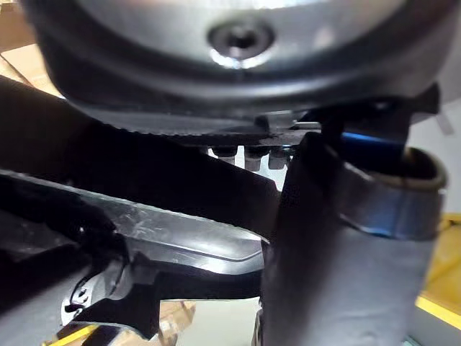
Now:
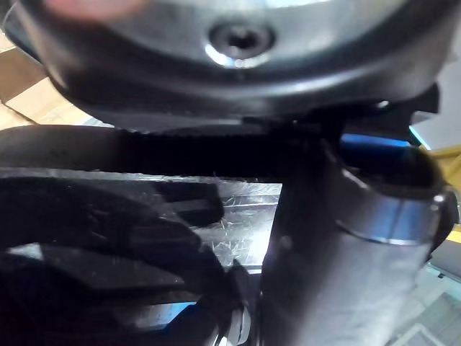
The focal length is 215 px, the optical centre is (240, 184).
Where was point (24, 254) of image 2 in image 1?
out of view
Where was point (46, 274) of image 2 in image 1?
out of view
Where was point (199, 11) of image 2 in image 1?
moved
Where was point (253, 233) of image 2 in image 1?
[192, 240]
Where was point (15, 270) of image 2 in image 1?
out of view
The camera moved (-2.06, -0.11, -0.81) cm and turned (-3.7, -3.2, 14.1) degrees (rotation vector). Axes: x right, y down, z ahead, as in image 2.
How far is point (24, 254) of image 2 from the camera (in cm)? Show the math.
In image 1: out of view, so can't triangulate
Depth ≈ 12.8 cm
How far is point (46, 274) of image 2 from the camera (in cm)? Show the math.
In image 1: out of view, so can't triangulate
Depth ≈ 13.6 cm
